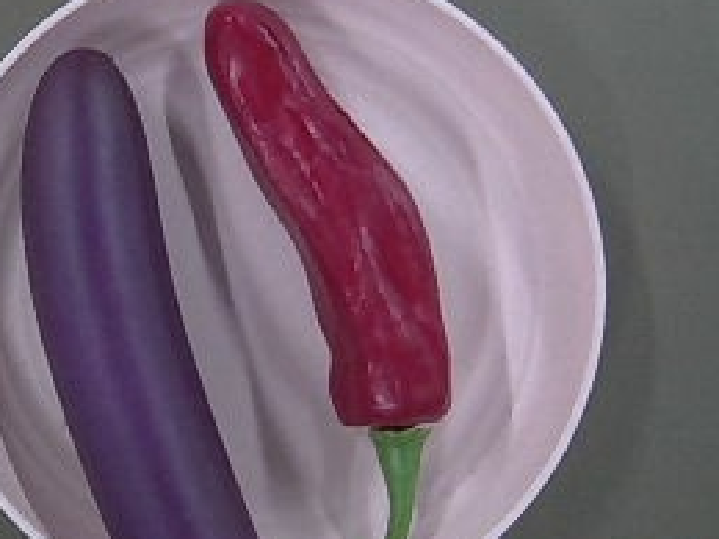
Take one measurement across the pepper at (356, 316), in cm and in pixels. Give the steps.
Physical size ~ 15.5 cm
Edges: (286, 22), (409, 533)
Apparent size = sqrt((409 - 286)**2 + (533 - 22)**2) = 526 px
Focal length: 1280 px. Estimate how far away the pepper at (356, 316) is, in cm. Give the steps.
Distance = focal length * physical size / apparent size = 1280 * 15.5 / 526 = 37.7 cm
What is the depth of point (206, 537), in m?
0.34
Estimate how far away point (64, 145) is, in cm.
36.4
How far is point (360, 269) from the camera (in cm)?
36.2
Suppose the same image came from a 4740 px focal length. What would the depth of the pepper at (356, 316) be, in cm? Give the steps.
Distance = focal length * physical size / apparent size = 4740 * 15.5 / 526 = 139.7 cm
